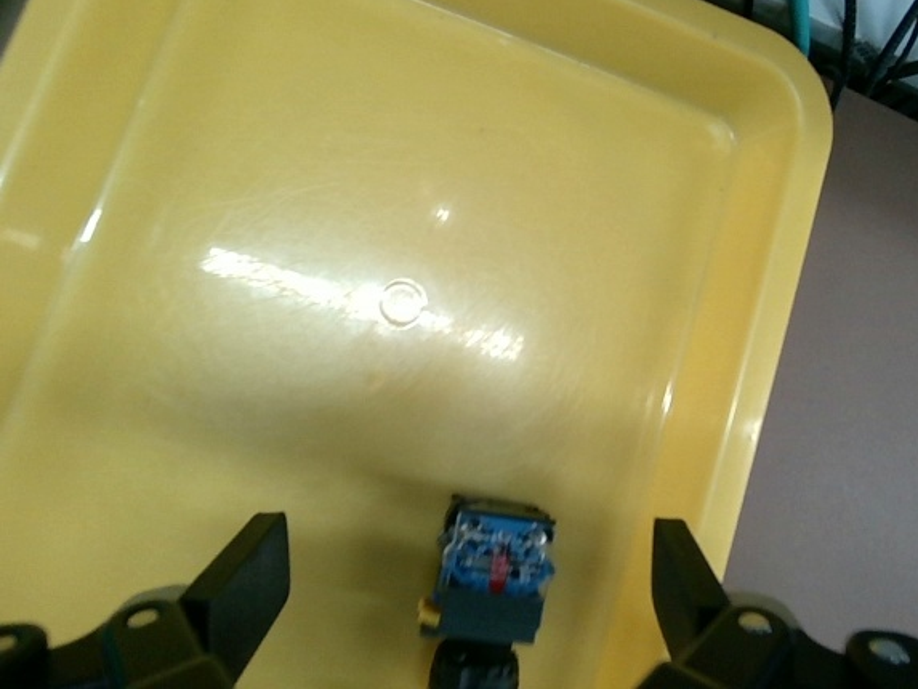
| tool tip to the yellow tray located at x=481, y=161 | 5 inches |
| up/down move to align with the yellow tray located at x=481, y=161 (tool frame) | up: 4 inches |
